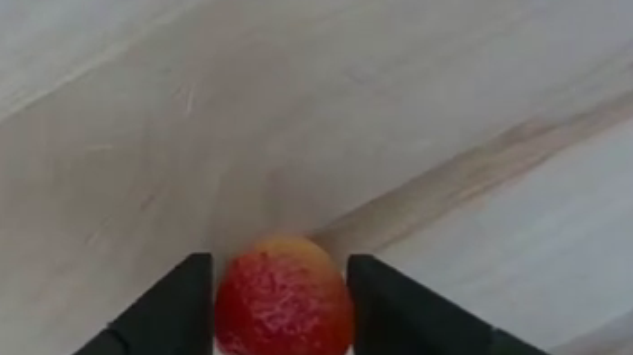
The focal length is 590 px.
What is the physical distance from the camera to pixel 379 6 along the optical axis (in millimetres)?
106

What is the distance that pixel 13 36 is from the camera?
0.096 meters

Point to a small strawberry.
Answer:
[282,300]

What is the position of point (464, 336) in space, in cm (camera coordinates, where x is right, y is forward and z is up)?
(1.8, 7.5, -2.0)

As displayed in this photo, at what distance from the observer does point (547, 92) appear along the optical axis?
115mm

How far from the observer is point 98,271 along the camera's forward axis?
107 millimetres

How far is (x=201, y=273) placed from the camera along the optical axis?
9.4 centimetres

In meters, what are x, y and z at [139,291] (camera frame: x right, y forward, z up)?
(-0.034, 0.110, -0.022)

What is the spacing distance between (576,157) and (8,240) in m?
0.109

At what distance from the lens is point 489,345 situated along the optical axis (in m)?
0.073

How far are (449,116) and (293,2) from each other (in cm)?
3.6

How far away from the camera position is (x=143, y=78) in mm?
102

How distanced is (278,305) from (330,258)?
0.018 meters

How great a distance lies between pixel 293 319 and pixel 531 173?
0.054 meters

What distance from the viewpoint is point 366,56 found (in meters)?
0.108
